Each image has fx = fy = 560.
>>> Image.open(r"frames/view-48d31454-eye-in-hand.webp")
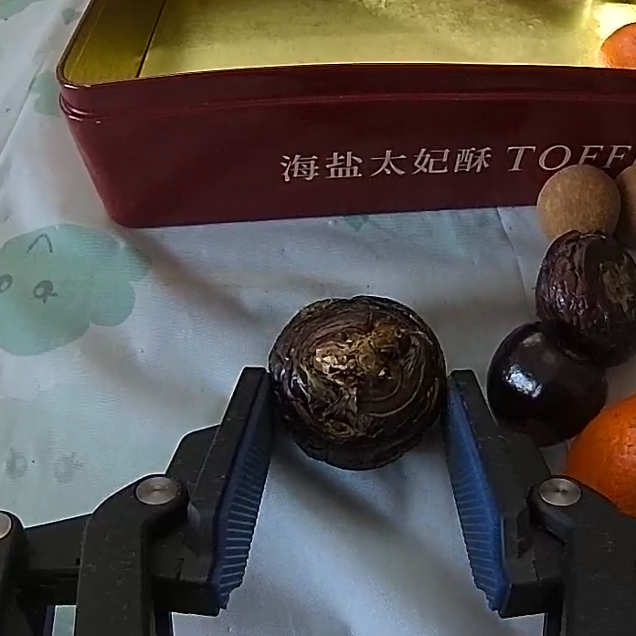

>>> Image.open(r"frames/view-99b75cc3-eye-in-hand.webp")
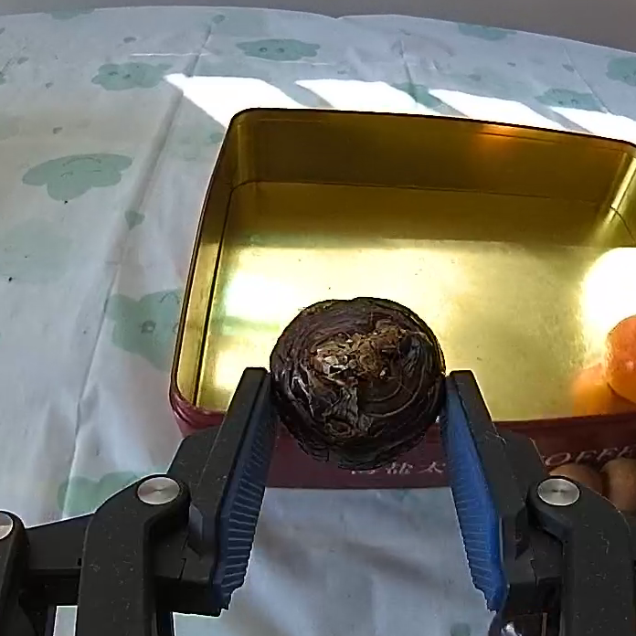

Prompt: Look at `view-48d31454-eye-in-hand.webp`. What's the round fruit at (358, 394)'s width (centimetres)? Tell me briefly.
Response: 3.5 cm wide.

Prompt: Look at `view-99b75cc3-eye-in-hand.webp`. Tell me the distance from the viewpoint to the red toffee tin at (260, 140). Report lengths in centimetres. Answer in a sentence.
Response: I'd say 29.2 cm.

